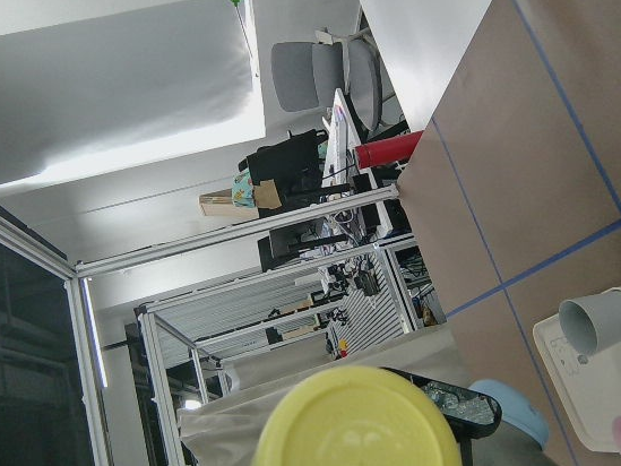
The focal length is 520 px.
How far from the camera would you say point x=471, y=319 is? 1.241 m
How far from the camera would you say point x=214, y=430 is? 1.832 m
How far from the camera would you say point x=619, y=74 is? 0.601 m
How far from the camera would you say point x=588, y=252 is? 0.748 m
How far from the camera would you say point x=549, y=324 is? 0.898 m
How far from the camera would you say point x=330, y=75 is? 3.077 m
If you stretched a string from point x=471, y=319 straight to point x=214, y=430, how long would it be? 1.041 m
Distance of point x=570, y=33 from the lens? 0.660 m
